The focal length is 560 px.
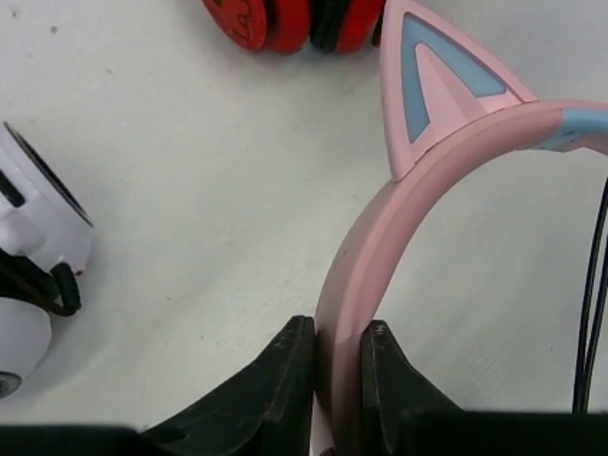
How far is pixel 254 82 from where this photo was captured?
40.4 centimetres

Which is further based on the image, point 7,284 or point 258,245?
point 258,245

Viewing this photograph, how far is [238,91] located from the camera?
1.312 feet

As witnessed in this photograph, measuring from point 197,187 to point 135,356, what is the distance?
0.112 meters

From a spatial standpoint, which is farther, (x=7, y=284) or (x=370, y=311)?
(x=7, y=284)

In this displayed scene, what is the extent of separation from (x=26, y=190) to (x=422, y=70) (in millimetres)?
198

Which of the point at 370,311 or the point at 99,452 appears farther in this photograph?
the point at 370,311

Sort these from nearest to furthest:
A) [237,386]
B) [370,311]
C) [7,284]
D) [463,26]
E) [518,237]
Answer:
[237,386], [370,311], [7,284], [518,237], [463,26]

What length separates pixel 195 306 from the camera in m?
0.344

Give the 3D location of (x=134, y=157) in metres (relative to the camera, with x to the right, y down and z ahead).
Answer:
(-0.108, -0.045, 0.373)

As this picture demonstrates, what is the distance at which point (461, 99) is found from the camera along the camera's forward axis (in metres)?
0.152

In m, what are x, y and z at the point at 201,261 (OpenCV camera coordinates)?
(-0.063, 0.021, 0.354)

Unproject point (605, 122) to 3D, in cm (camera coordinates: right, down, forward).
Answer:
(9.3, -3.3, 16.7)

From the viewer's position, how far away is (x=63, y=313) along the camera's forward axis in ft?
0.891

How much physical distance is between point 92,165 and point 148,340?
0.385 ft

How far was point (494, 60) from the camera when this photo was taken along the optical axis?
0.157m

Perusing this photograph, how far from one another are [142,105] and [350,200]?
150 millimetres

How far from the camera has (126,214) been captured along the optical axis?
35.9 cm

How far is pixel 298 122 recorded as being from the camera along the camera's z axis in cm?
39.7

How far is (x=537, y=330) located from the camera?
0.365 m

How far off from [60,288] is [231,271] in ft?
0.343

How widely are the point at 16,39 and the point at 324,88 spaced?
20.4cm

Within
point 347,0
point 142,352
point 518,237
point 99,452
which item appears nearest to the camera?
point 99,452
